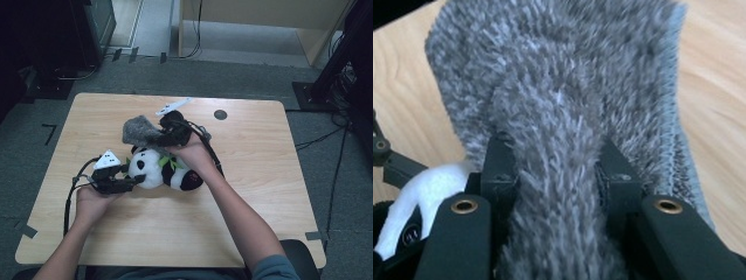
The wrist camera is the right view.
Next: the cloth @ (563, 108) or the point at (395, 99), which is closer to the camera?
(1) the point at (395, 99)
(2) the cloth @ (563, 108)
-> 2
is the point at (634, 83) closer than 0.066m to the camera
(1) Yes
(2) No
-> 2
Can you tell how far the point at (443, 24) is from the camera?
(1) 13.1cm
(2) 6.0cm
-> 1
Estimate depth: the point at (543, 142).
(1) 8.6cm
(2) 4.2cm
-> 1
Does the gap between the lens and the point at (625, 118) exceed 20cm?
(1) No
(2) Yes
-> 1
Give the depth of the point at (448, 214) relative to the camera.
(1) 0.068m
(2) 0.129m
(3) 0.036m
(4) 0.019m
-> 1
